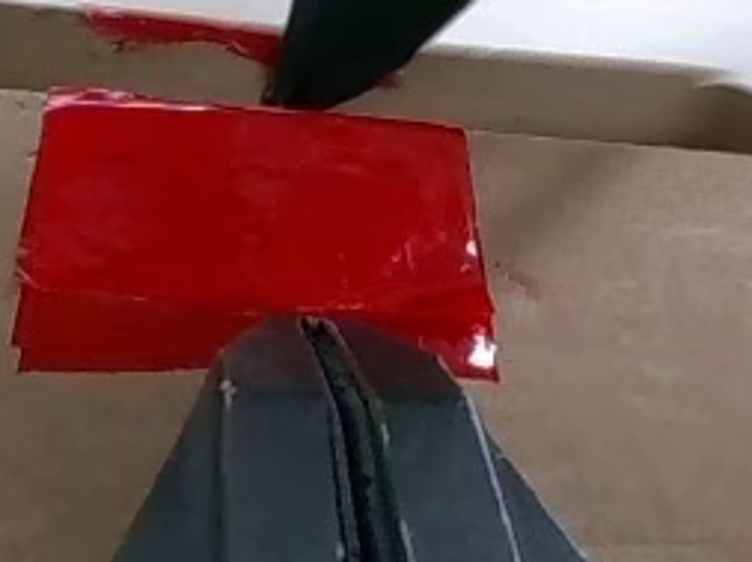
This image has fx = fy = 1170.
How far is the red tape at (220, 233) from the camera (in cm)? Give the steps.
Real span ≈ 4.6 cm
Edge pixels: (23, 231), (478, 237)
Span in the image = √((478 - 23)² + (237 - 231)²) = 455 px
Depth = focal length × real span / span in the image = 1170 × 4.6 / 455 = 11.8 cm
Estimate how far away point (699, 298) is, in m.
0.119
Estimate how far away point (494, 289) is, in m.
0.117
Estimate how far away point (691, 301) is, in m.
0.118
